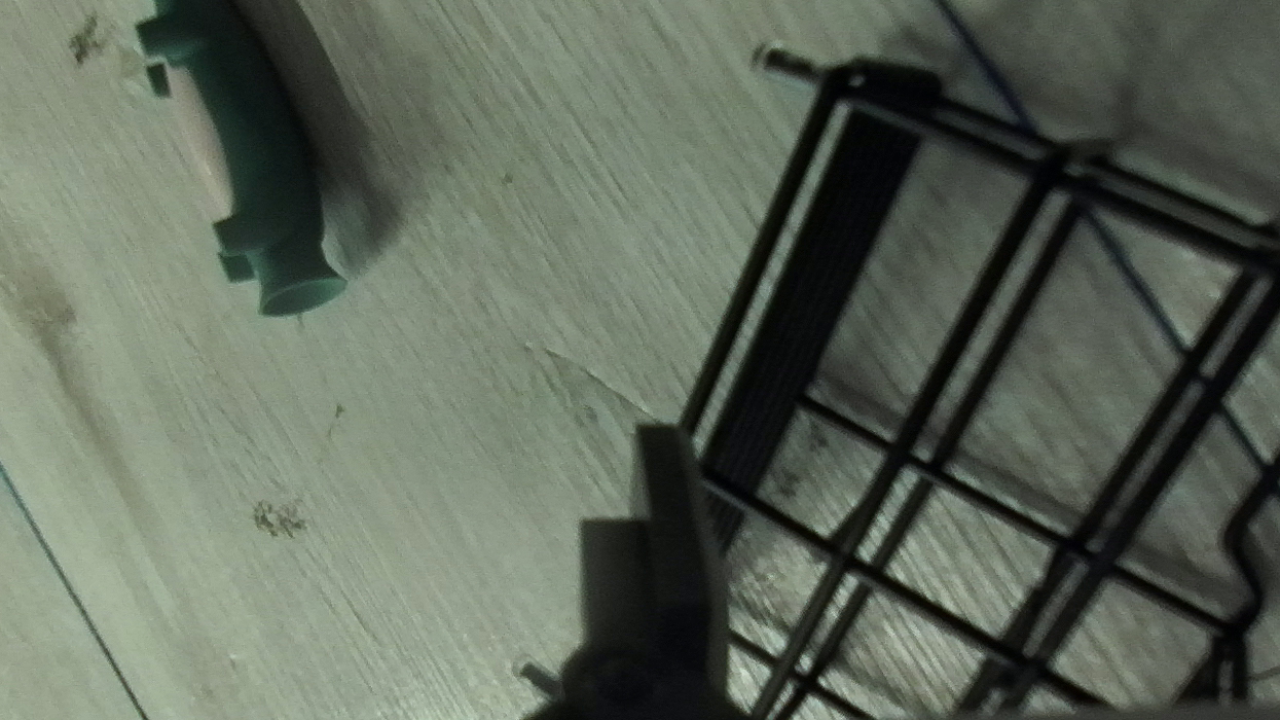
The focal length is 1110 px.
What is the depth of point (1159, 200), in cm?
18.1
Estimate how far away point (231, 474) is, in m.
0.308
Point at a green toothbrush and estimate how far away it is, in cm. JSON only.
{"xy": [208, 60], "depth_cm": 24.9}
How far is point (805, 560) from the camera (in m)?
0.229
